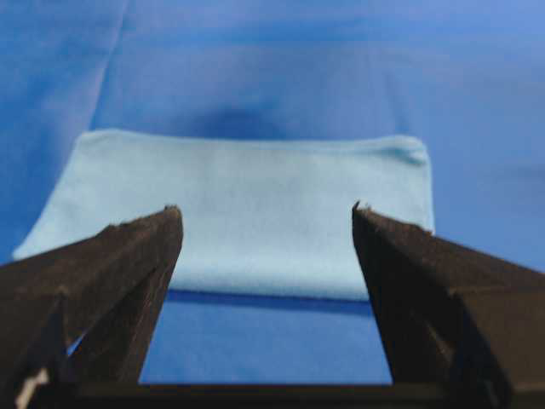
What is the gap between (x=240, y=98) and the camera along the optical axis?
19.45 inches

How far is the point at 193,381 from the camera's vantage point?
0.331 m

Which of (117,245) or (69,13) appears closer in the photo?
(117,245)

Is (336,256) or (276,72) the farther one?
(276,72)

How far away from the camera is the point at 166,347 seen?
0.347 metres

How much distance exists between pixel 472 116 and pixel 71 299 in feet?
1.413

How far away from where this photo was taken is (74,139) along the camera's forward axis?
1.555 feet

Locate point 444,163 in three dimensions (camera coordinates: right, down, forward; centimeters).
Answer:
(14.3, -3.0, 42.5)

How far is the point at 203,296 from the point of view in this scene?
370 millimetres

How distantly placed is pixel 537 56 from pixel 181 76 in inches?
13.30

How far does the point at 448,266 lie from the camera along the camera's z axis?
0.351ft

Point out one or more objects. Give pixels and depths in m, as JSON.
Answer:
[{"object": "towel", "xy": [238, 204], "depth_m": 0.404}]

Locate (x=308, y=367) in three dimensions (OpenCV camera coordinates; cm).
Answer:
(2.8, 10.3, 33.3)

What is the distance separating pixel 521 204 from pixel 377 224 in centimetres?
30.1

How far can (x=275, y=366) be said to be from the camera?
1.099 feet

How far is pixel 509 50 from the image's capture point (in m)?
0.516

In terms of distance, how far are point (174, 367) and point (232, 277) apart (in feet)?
0.221

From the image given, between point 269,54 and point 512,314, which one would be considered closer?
point 512,314
